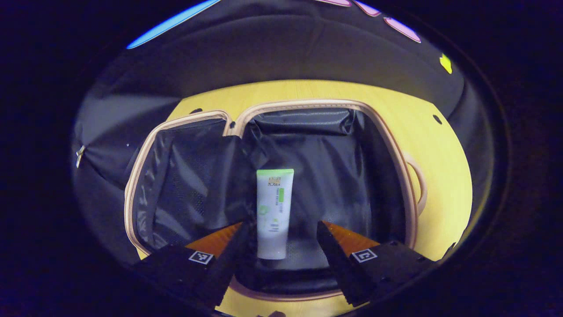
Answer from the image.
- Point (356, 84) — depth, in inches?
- 13.1 inches
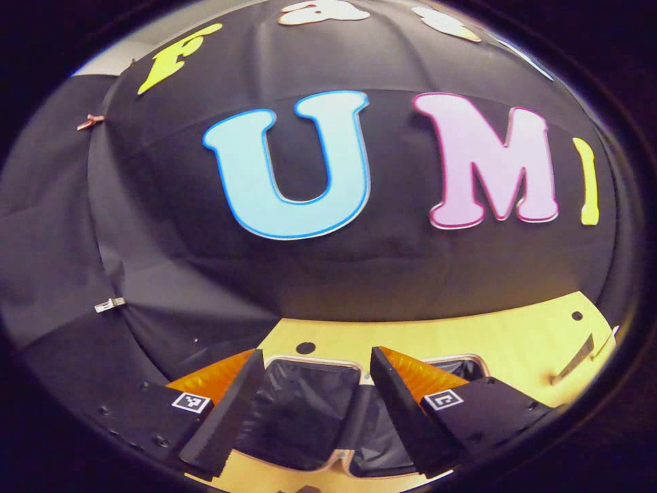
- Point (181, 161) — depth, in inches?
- 14.4 inches
